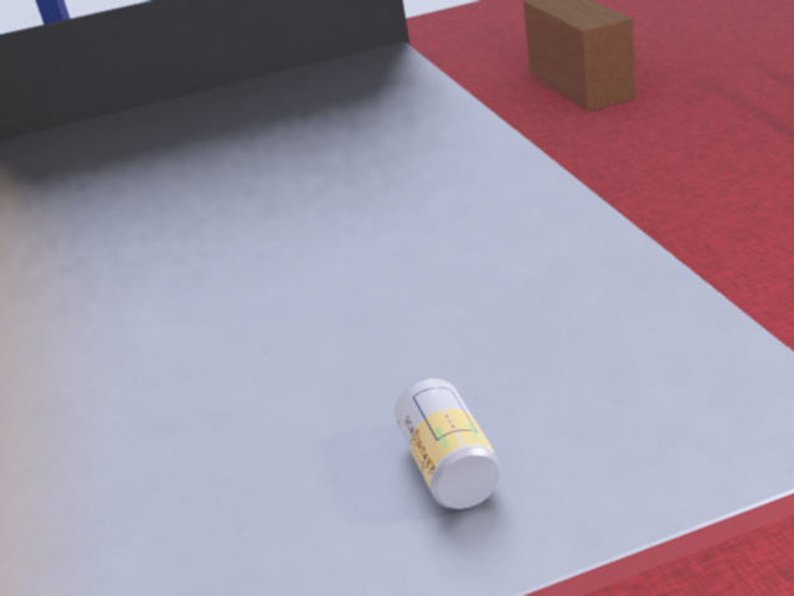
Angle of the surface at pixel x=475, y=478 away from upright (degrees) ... 0°
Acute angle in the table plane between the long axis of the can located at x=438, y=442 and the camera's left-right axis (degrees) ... 73°
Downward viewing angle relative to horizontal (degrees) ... 31°
